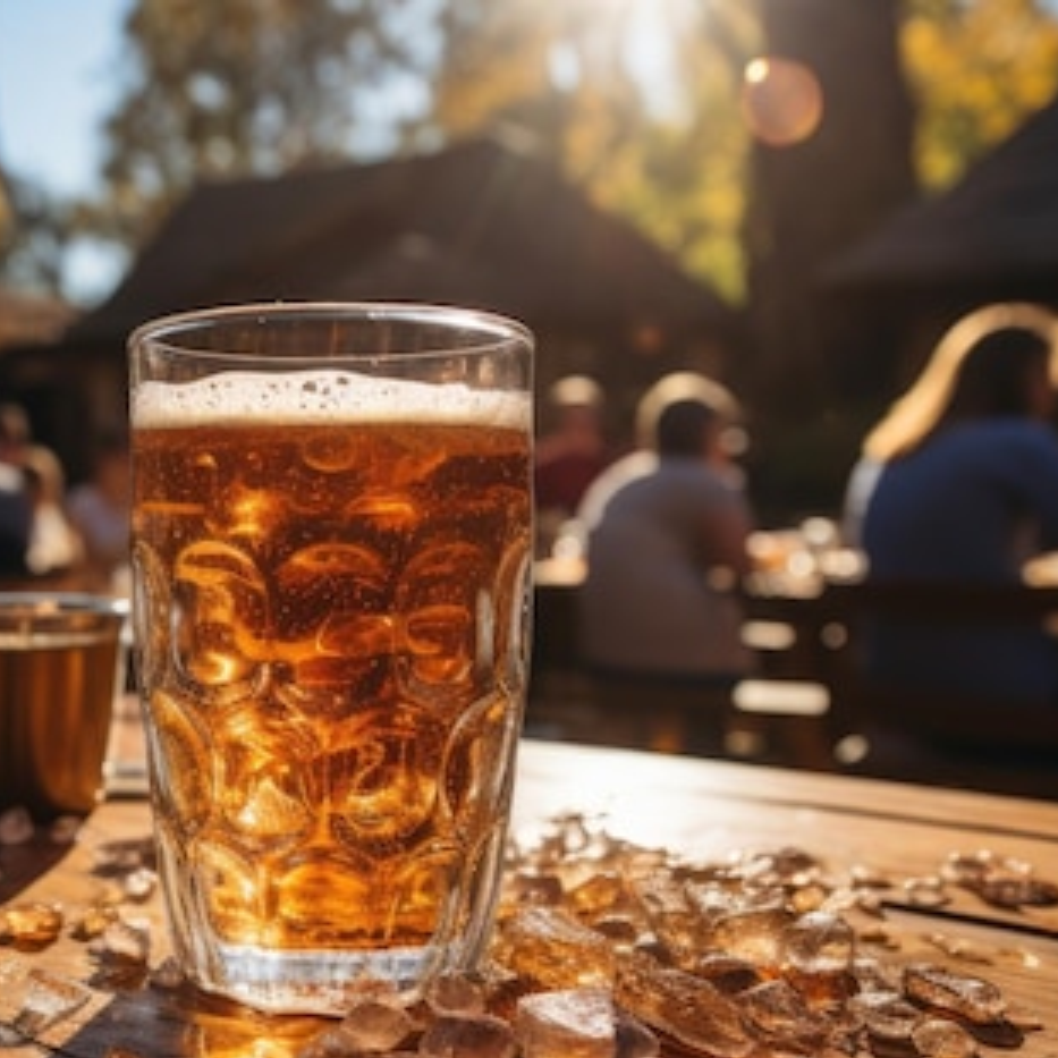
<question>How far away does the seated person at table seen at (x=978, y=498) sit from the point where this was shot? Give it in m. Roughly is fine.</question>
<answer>The seated person at table seen at (x=978, y=498) sits about 3.3 m away.</answer>
